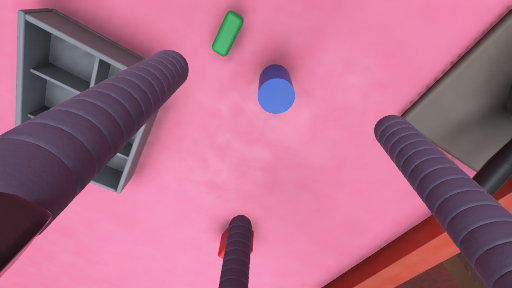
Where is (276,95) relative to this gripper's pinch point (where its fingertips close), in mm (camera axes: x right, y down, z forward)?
(13, -48, 84)

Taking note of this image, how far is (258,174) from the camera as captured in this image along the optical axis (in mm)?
345

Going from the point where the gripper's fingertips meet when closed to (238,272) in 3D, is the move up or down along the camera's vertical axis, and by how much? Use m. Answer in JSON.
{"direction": "down", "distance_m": 0.071}

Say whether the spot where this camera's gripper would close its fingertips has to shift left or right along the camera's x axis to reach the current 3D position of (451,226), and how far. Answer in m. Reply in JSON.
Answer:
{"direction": "right", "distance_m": 0.053}

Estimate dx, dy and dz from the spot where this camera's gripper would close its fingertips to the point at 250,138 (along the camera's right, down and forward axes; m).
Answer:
(-0.014, -0.009, 0.172)

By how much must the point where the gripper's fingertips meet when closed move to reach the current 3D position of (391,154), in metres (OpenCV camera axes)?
(0.055, 0.003, -0.034)

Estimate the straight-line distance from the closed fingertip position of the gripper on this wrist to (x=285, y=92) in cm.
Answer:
9.9

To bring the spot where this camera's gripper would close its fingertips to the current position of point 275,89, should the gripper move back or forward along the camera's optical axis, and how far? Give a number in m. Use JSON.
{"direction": "forward", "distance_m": 0.081}

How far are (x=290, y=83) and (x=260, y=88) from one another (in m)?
0.028

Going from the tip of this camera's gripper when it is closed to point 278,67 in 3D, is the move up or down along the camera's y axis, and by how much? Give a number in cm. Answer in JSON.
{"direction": "up", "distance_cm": 8.3}

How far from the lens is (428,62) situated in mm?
253

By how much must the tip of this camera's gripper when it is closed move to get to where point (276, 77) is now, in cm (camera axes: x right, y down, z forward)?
(1.2, -6.3, 7.8)

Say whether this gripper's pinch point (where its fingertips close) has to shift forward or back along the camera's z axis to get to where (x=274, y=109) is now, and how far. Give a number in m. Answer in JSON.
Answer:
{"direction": "forward", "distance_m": 0.092}

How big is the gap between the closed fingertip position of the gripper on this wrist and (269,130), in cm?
16.6

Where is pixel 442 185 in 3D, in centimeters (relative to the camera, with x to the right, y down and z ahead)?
(6.3, 1.4, 7.9)

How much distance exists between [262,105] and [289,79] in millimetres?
37

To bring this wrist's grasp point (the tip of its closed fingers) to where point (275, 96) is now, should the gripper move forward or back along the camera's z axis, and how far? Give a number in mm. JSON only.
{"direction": "forward", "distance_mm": 85}

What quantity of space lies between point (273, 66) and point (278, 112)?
0.180 ft

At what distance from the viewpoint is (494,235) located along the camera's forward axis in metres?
0.062

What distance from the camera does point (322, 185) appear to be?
352mm
